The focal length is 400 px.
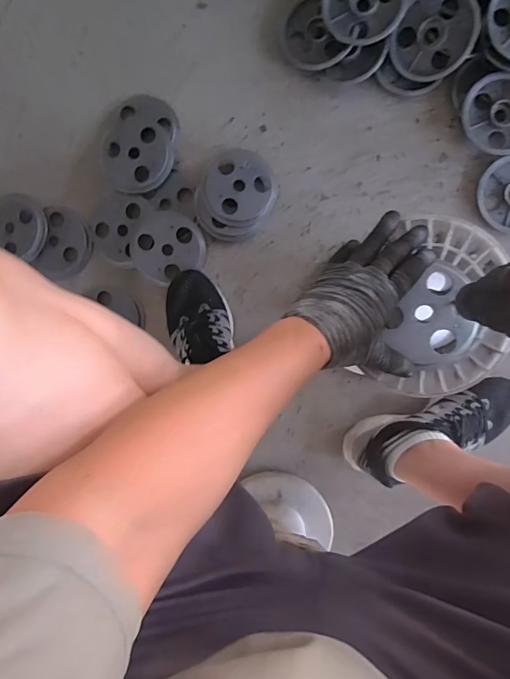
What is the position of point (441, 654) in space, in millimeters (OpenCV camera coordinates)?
(138, 233, 297)

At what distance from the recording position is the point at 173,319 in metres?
0.666

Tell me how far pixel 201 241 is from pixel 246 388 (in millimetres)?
441

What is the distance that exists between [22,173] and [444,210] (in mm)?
720

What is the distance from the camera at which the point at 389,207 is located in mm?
676

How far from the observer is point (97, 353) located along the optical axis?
0.287m

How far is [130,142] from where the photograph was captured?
0.664 m

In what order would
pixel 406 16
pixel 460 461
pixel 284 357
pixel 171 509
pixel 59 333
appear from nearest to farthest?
pixel 171 509 < pixel 59 333 < pixel 284 357 < pixel 460 461 < pixel 406 16

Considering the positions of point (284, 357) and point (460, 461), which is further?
point (460, 461)

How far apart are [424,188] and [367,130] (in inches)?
5.38

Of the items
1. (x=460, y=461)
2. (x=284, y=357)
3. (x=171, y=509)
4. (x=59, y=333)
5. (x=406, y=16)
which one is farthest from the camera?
(x=406, y=16)

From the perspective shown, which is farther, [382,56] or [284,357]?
[382,56]

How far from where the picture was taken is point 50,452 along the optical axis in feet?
0.826

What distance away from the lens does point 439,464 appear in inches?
21.05

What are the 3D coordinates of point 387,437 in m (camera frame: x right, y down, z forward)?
(0.198, 0.146, 0.599)

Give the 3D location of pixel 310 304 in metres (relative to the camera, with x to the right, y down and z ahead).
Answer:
(0.056, -0.035, 0.407)

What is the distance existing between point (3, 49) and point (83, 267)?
1.288ft

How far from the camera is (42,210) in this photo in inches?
27.20

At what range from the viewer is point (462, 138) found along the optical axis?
0.656m

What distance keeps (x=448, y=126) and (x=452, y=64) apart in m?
0.088

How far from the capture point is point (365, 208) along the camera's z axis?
2.236 ft

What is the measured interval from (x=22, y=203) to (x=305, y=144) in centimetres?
49.2

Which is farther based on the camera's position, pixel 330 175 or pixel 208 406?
pixel 330 175
